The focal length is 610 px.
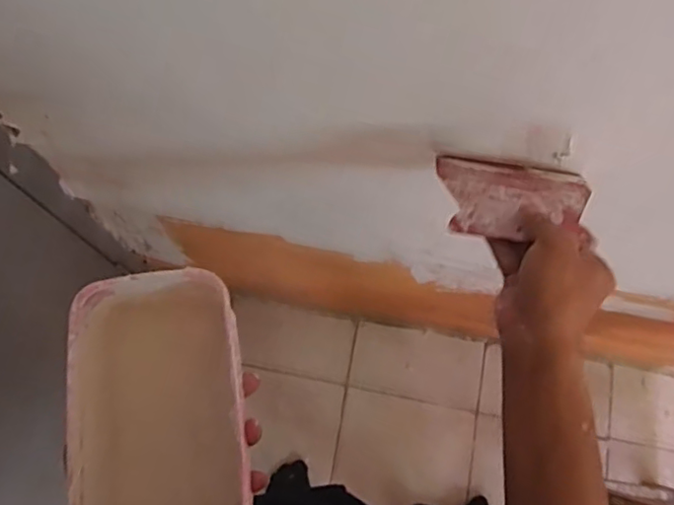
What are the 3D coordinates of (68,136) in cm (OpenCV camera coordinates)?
(-28.9, -12.5, 64.0)

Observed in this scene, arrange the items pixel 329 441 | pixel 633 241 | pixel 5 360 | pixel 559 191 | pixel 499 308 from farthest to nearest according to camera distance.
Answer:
pixel 329 441 > pixel 5 360 > pixel 633 241 > pixel 559 191 > pixel 499 308

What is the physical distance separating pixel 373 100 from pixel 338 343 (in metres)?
0.94

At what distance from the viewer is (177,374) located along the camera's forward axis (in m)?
0.45

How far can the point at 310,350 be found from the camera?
134.9cm

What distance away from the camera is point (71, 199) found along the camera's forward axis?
80.9cm

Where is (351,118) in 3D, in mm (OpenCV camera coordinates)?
(12, -112, 505)

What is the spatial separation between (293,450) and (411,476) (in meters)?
0.26

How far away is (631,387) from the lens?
1.36 meters

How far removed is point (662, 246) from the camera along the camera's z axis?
63.8 centimetres

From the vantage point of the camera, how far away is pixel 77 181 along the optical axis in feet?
2.58

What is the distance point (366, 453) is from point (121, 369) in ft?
3.18

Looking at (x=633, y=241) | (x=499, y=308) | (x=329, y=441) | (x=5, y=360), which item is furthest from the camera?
(x=329, y=441)

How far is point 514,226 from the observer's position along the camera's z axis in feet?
1.48

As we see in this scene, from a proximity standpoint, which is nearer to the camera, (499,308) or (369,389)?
(499,308)

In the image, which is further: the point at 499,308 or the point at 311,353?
the point at 311,353

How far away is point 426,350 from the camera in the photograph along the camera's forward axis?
1374 mm

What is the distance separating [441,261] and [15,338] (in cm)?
57.0

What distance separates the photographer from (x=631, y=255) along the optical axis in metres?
0.68

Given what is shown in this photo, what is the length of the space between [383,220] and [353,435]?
2.251 feet

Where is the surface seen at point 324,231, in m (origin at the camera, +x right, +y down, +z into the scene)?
(-0.019, -0.030, 0.836)

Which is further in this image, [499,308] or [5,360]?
[5,360]

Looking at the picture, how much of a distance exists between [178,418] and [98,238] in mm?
553
